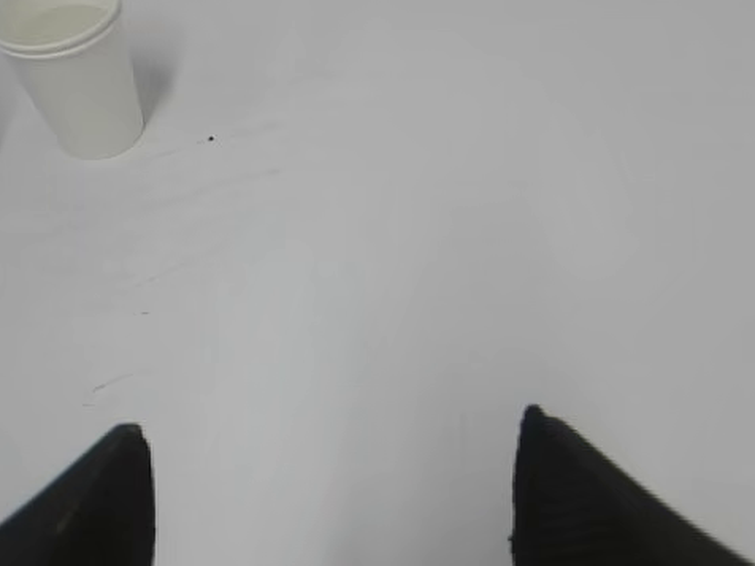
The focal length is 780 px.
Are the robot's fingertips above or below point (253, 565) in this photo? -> above
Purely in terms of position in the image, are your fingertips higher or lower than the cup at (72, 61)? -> lower
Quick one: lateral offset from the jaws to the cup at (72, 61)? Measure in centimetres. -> 12.8 cm to the left
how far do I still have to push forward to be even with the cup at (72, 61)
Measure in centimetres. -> about 32.4 cm
